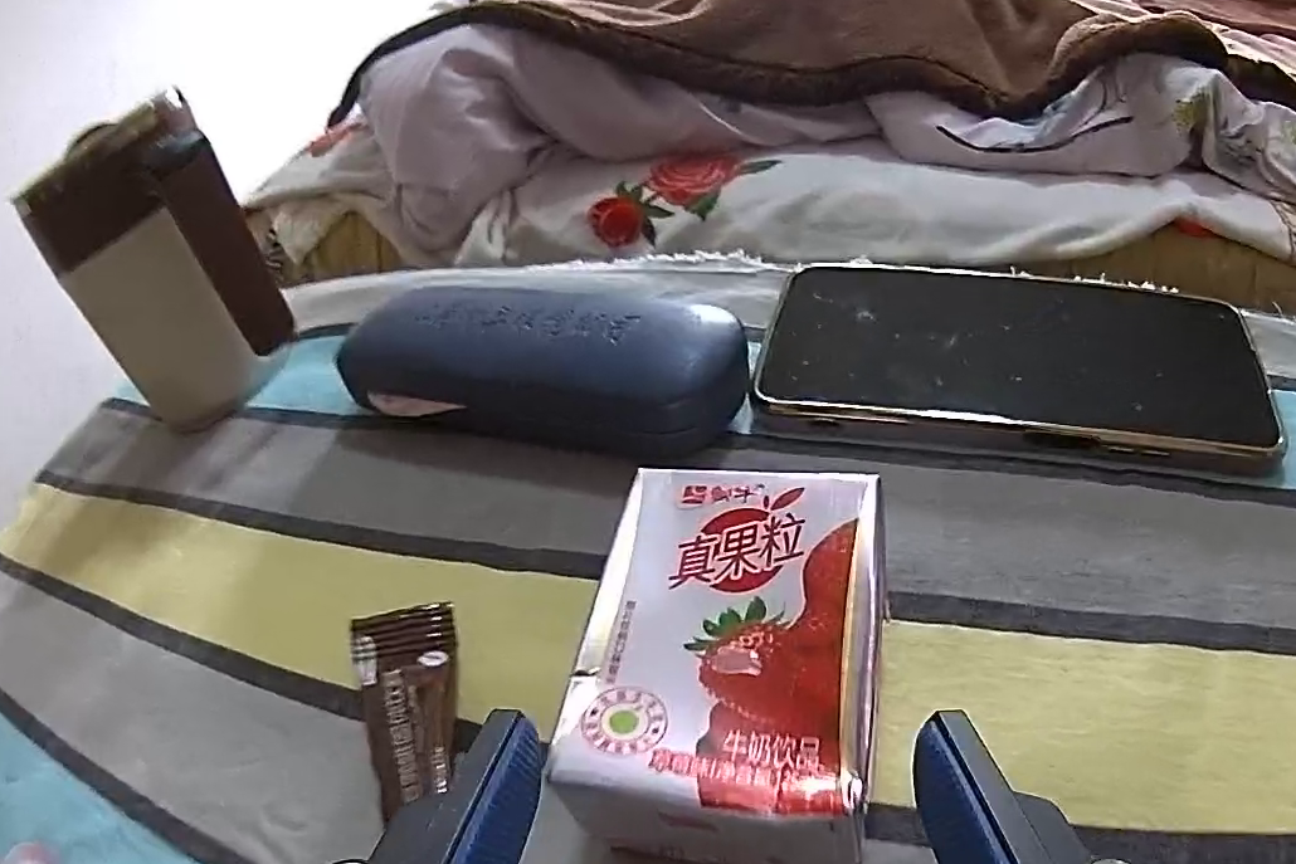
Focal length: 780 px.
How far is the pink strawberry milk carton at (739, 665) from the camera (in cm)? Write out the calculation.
Actual span ≈ 5.1 cm
Edges: (580, 650), (876, 678)
Span in pixels = √((876 - 580)² + (678 - 650)²) = 297 px
Distance = focal length · actual span / span in pixels = 780 · 5.1 / 297 = 13.4 cm
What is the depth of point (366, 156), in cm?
65.6
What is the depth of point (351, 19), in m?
1.429
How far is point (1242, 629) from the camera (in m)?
0.149
